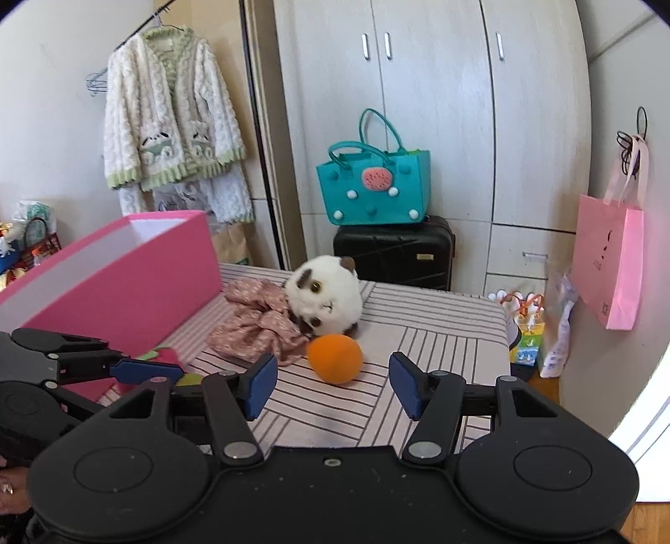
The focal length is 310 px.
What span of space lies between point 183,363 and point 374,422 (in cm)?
19.5

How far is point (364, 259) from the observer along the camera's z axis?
91.7cm

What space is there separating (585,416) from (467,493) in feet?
3.05

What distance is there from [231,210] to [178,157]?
0.40m

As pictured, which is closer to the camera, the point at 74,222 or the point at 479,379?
the point at 479,379

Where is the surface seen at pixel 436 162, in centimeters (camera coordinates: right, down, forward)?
(33.9, -41.2, 90.5)

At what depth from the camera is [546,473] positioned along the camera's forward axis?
0.04 m

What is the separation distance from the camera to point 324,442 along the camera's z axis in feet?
0.66

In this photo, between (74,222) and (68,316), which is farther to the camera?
(74,222)

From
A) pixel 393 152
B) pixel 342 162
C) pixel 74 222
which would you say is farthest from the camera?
pixel 74 222

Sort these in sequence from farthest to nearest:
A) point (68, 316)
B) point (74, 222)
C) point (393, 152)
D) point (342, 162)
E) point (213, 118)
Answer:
point (74, 222) > point (213, 118) > point (393, 152) > point (342, 162) > point (68, 316)

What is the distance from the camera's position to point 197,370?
10.82 inches

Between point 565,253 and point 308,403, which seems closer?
point 308,403

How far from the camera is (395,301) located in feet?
1.14

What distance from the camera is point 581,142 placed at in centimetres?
66.7

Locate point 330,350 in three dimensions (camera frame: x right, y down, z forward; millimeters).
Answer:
(-1, 46, 241)

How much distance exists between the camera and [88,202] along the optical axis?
46.67 inches

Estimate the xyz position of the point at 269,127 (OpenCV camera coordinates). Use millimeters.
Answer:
(-259, -683, 1169)

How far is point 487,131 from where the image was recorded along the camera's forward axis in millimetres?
790

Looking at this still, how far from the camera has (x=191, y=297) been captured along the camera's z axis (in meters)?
0.35

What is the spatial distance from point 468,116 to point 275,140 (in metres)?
0.79

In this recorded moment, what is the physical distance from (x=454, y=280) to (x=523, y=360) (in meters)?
0.41

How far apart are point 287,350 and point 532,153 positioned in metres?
0.96
